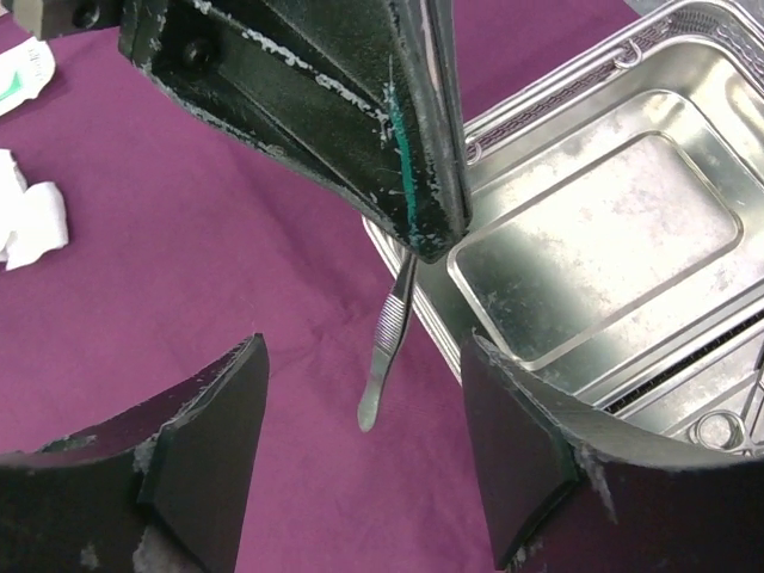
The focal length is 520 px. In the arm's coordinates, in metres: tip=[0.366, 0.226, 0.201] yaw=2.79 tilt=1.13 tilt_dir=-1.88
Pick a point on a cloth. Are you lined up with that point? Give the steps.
Cloth: pixel (217, 251)
Going straight down, the gripper lands at: (389, 384)
Gap right in the image: about -0.120 m
Gap up in the image: about 0.092 m
Image right, in the arm's axes = (cos(yaw), sin(yaw)) = (cos(2.79), sin(2.79)) = (-0.939, 0.344)
Image up, in the arm's axes = (-sin(yaw), cos(yaw)) = (-0.344, -0.939)
Move = gap right * image right + gap up * image up = -0.120 * (-0.939, 0.344) + 0.092 * (-0.344, -0.939) = (0.081, -0.128) m
Goal = tip + move = (0.366, 0.226) + (0.081, -0.128) = (0.447, 0.098) m
Length of the move = sqrt(0.081^2 + (-0.128)^2) = 0.151 m
Lined up (within 0.02 m)? 0.151 >= 0.02, so no
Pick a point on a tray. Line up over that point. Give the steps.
Tray: pixel (671, 203)
Going straight down, the gripper lands at: (389, 384)
Gap right in the image: about 0.184 m
Gap up in the image: about 0.113 m
Image right, in the arm's axes = (cos(yaw), sin(yaw)) = (cos(2.79), sin(2.79)) = (-0.939, 0.344)
Image up, in the arm's axes = (-sin(yaw), cos(yaw)) = (-0.344, -0.939)
Move = gap right * image right + gap up * image up = 0.184 * (-0.939, 0.344) + 0.113 * (-0.344, -0.939) = (-0.212, -0.043) m
Goal = tip + move = (0.366, 0.226) + (-0.212, -0.043) = (0.154, 0.183) m
Length of the move = sqrt((-0.212)^2 + (-0.043)^2) = 0.216 m
Already lined up (within 0.02 m)? 0.216 >= 0.02, so no
